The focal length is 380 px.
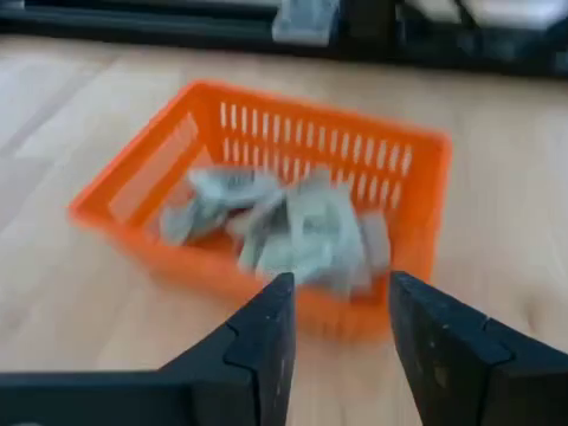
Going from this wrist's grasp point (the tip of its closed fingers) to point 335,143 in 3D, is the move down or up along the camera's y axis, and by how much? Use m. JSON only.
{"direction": "up", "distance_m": 0.059}

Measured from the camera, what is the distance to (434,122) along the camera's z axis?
28.6 cm

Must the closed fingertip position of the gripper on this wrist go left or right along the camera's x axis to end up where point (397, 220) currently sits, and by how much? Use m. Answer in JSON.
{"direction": "right", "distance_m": 0.048}

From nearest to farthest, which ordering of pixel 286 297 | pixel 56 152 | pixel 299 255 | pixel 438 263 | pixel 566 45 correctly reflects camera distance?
pixel 286 297 → pixel 299 255 → pixel 438 263 → pixel 56 152 → pixel 566 45

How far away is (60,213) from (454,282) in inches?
9.09

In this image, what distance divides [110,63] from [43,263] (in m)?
0.211

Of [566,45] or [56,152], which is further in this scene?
[566,45]

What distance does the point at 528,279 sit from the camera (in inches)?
7.73

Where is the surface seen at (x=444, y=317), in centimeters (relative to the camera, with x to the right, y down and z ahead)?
(3.2, 2.1, 7.3)

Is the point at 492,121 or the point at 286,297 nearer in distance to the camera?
the point at 286,297

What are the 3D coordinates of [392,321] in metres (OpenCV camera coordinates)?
(0.029, 0.029, 0.100)

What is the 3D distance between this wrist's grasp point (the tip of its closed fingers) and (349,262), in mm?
69

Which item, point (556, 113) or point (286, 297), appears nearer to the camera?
point (286, 297)

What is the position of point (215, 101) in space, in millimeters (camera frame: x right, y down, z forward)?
(-40, -66, 228)

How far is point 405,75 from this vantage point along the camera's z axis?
1.076 ft

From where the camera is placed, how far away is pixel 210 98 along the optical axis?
229 millimetres

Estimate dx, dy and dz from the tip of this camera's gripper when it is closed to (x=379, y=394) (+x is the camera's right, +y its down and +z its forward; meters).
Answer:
(0.026, 0.059, 0.054)

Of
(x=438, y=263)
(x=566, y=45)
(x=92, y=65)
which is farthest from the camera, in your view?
(x=92, y=65)

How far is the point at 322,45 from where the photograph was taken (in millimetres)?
338

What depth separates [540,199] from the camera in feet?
0.763

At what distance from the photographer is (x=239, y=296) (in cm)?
18.0

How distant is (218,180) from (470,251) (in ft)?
0.490

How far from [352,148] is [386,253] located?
0.061 m

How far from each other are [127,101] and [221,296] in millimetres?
199

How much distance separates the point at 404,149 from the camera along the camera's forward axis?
200 millimetres

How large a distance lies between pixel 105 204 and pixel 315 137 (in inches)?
4.46

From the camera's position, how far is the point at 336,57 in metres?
0.342
